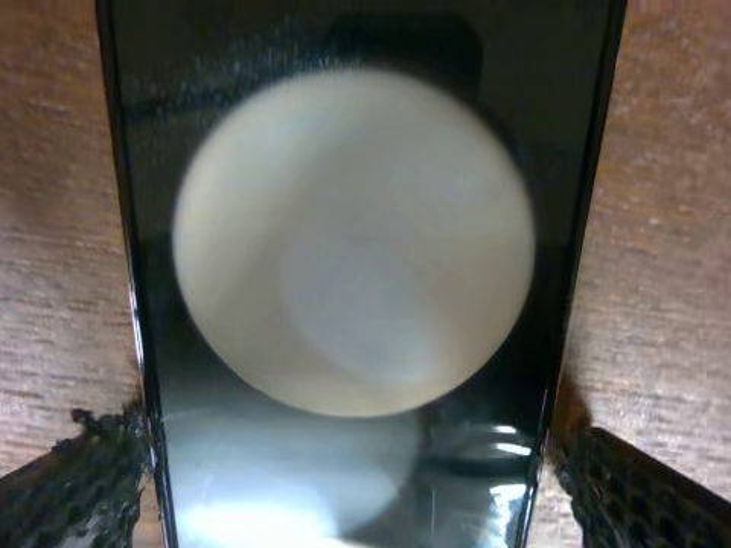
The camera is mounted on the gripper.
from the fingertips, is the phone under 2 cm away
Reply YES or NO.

NO

